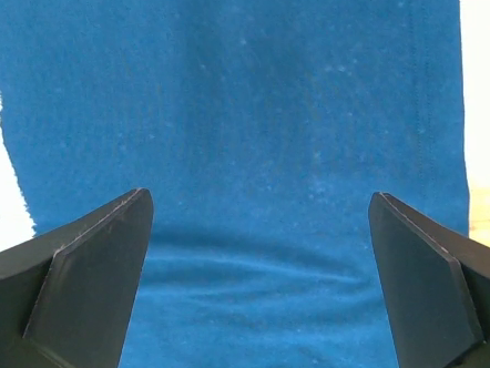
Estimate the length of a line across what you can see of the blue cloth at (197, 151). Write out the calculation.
Real span ≈ 27.2 cm
Opposite edges: (10, 151), (462, 151)
Span in the image = 462 - 10 = 452 px
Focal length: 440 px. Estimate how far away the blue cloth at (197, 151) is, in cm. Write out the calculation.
Depth = focal length × real span / span in the image = 440 × 27.2 / 452 = 26.5 cm
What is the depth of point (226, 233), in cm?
27.1
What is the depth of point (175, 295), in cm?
28.4
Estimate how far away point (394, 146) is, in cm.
25.0
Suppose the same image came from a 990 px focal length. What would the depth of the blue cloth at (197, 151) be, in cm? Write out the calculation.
Depth = focal length × real span / span in the image = 990 × 27.2 / 452 = 59.6 cm
